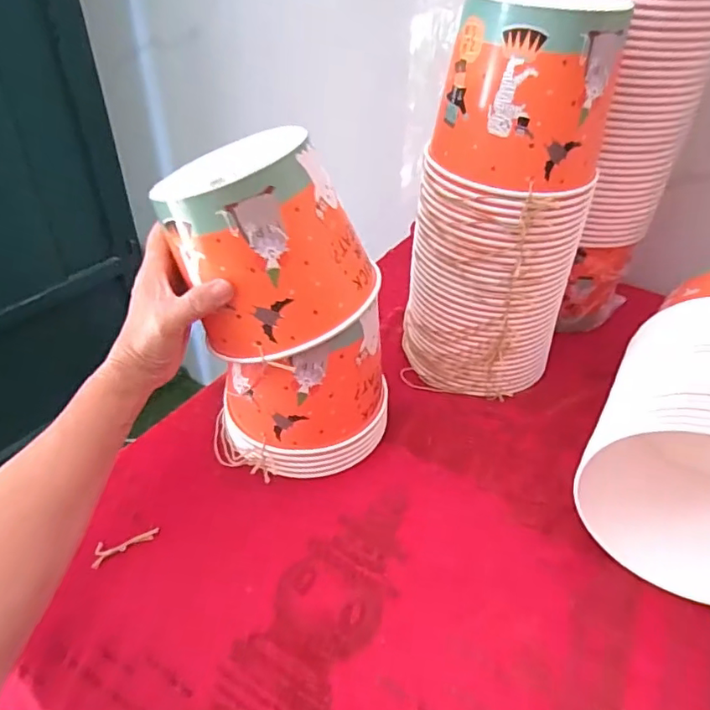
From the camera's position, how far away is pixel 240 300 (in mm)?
407

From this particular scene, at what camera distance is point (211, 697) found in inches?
14.57

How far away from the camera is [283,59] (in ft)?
3.497

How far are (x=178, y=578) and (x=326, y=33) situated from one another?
1.006 metres

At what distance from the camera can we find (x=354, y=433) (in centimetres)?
51.2

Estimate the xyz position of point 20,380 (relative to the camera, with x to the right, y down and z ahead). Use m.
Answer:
(-0.942, 0.073, 1.519)

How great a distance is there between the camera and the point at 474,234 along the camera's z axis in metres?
0.494

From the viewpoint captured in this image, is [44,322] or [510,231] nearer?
[510,231]

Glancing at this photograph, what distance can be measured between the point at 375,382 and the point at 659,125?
381 mm

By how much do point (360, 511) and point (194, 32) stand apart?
3.442ft

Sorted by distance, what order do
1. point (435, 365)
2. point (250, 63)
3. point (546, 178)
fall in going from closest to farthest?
point (546, 178) → point (435, 365) → point (250, 63)

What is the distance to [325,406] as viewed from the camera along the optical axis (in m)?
0.476

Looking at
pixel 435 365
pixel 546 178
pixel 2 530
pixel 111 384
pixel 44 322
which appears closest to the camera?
pixel 2 530

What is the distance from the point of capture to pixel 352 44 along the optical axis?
1.037 m

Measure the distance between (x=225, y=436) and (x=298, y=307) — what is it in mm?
196

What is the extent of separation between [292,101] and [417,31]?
0.282m

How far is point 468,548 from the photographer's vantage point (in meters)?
0.460

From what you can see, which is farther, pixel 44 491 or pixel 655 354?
pixel 655 354

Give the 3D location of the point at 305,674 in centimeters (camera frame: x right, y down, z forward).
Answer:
(-3.5, 22.3, 38.5)

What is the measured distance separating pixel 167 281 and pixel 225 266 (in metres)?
0.061

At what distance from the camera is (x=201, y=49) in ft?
3.589

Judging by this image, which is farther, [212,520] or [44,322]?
[44,322]

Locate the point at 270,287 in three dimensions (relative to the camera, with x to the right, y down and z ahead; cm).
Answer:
(-6.3, -5.0, 40.2)
